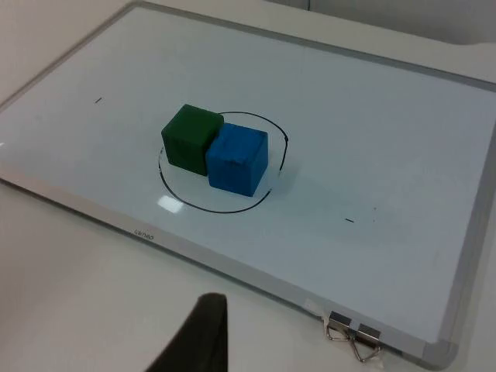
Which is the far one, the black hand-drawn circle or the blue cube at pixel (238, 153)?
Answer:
black hand-drawn circle
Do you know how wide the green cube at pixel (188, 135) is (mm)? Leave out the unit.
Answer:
53
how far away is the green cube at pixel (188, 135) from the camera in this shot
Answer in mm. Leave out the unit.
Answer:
482
